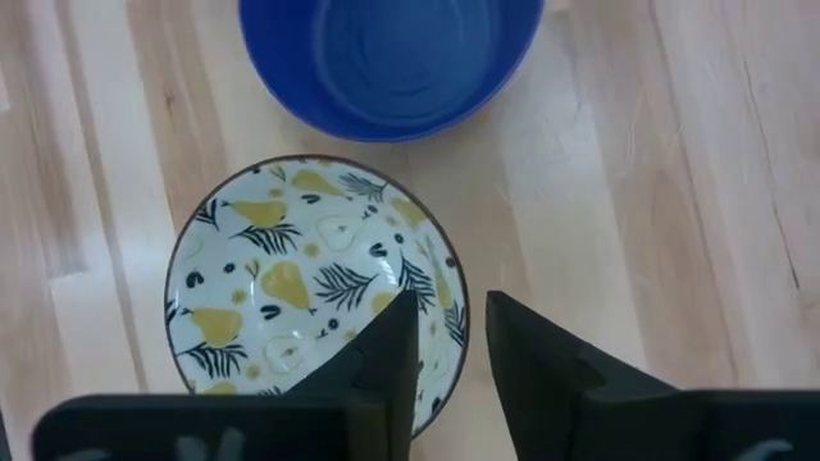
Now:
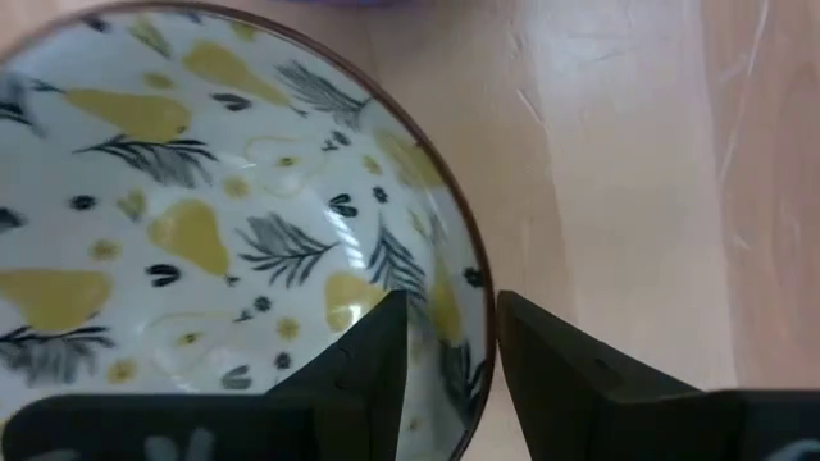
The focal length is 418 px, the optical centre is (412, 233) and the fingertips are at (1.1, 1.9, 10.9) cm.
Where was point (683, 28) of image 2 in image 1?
[590, 150]
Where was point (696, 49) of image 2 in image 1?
[598, 162]
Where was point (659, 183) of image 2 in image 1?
[584, 243]
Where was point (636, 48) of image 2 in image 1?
[565, 160]
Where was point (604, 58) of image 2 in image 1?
[547, 167]
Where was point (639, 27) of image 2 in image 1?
[566, 149]
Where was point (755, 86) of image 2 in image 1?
[633, 187]
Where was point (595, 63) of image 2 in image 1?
[542, 170]
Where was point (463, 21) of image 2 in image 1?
[465, 147]
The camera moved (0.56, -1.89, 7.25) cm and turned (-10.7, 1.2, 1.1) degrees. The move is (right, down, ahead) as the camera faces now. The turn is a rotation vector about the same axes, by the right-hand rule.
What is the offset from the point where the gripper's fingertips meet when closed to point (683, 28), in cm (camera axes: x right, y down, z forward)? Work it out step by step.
Same point in image 1: (590, 150)
Lens distortion: small
Without the rotation = (590, 150) rotated by (10.7, -1.2, -1.1) degrees = (587, 62)
Disparity in x = 587 - 683 = -96 px
Pixels from centre = 587 - 412 = 175 px
Depth = (focal length * move right - pixels from centre * move ahead) / disparity = (418 * 0.56 - 175 * 7.25) / (-96) = (234.08 - 1268.75) / (-96) = -1034.67 / (-96) = 10.8 cm
Right of the camera = (x - centre x) * depth / focal length = (683 - 412) * 10.8 / 418 = 7.0 cm
Down from the camera = (y - centre y) * depth / focal length = (28 - 233) * 10.8 / 418 = -5.3 cm
From the fingertips = (right, down, depth) - fingertips = (7.0, -5.3, 10.8) - (1.1, 1.9, 10.9) = (5.9, -7.2, -0.1) cm
Is that point where the fingertips would close? no
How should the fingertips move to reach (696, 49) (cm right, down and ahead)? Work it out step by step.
Same point in image 1: (598, 162)
Lens distortion: small
Without the rotation = (598, 162) rotated by (10.7, -1.2, -1.1) degrees = (595, 75)
Disparity in x = 595 - 696 = -101 px
Pixels from centre = 595 - 412 = 183 px
Depth = (focal length * move right - pixels from centre * move ahead) / disparity = (418 * 0.56 - 183 * 7.25) / (-101) = (234.08 - 1326.75) / (-101) = -1092.67 / (-101) = 10.8 cm
Right of the camera = (x - centre x) * depth / focal length = (696 - 412) * 10.8 / 418 = 7.3 cm
Down from the camera = (y - centre y) * depth / focal length = (49 - 233) * 10.8 / 418 = -4.8 cm
From the fingertips = (right, down, depth) - fingertips = (7.3, -4.8, 10.8) - (1.1, 1.9, 10.9) = (6.2, -6.7, -0.1) cm
Is that point where the fingertips would close? no
